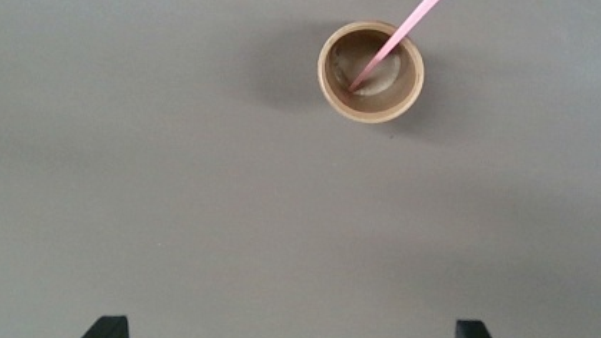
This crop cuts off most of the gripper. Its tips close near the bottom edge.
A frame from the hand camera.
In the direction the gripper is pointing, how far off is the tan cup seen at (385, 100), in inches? 12.7 inches
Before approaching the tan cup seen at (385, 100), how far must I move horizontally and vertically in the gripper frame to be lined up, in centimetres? Right by 5.8 centimetres; up by 4.9 centimetres
